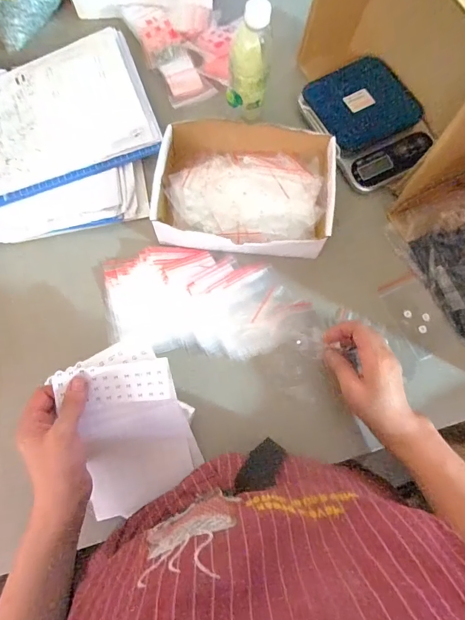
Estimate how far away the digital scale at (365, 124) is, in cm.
55.6
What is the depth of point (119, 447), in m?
0.418
